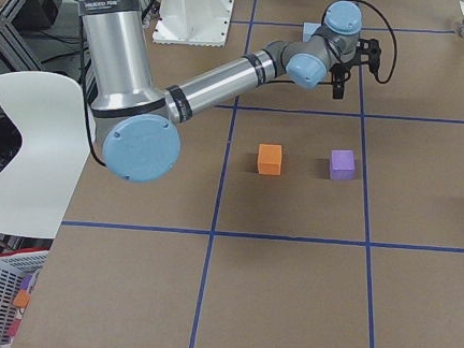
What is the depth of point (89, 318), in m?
0.908
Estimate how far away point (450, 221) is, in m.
1.037
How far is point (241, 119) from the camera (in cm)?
122.5
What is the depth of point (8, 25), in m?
1.592
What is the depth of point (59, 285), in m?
0.948
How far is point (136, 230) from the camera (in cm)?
102.3
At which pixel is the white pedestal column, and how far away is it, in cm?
(190, 10), 136.4 cm
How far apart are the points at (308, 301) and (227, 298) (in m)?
0.191
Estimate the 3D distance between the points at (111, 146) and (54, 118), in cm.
115.2
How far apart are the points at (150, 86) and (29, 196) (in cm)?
118.4
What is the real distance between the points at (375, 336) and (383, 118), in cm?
60.8
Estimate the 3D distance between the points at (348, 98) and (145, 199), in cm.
67.5
